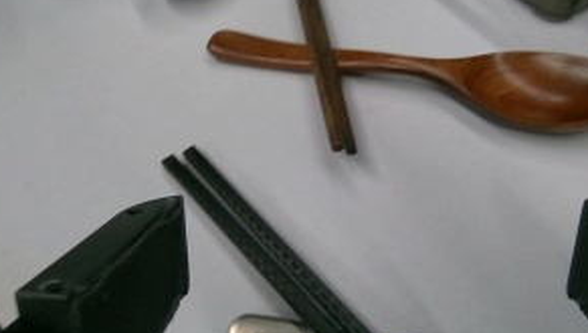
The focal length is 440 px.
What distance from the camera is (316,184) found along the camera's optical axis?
16.8 centimetres

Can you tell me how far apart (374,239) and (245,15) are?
0.142 m

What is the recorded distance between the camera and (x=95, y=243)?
0.071 metres

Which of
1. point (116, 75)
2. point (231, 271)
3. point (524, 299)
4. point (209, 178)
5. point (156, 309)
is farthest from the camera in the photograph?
point (116, 75)

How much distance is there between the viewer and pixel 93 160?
0.622 ft

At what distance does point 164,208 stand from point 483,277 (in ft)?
0.346

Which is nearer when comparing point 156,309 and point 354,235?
point 156,309

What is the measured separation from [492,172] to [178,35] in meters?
0.165

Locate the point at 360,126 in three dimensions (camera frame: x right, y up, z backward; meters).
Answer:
(0.028, 0.017, -0.181)

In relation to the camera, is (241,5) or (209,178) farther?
(241,5)

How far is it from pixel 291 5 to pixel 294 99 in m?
0.068

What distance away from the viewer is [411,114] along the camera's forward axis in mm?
181

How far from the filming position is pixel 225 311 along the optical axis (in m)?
0.144

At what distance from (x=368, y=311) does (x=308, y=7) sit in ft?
0.475

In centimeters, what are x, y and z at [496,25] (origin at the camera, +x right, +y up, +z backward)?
(9.7, 6.8, -20.4)

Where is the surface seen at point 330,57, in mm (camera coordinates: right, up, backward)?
(16, 47, -191)

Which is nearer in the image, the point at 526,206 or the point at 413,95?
the point at 526,206

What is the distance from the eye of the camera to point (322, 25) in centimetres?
20.4

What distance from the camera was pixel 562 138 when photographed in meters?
0.164

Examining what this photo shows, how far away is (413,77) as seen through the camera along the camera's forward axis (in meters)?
0.192

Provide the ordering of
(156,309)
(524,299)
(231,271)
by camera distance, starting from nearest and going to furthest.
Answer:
(156,309) < (524,299) < (231,271)

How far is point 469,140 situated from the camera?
0.169 meters
